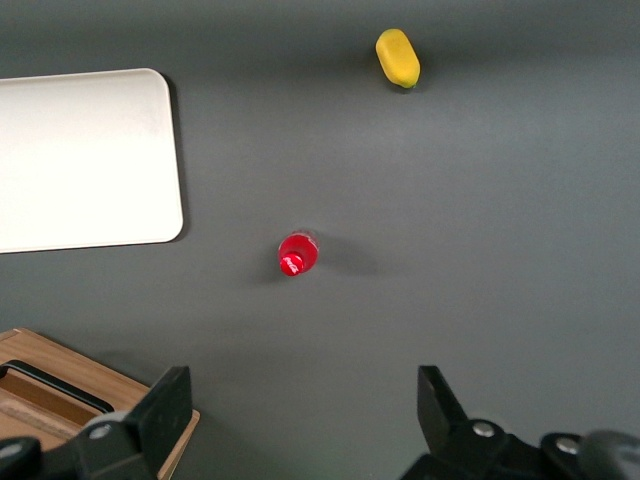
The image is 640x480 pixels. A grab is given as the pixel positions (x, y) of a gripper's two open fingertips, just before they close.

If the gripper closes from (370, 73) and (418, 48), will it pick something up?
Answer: Yes

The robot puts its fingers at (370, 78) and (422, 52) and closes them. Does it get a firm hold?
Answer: Yes

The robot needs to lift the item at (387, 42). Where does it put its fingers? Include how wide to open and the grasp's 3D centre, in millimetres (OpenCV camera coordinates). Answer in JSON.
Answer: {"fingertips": [[368, 65], [423, 60]], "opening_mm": 85, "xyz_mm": [109, -271, 585]}

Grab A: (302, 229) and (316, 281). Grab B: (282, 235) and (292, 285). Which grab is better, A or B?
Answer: B

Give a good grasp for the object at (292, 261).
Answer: [[295, 289], [302, 231]]

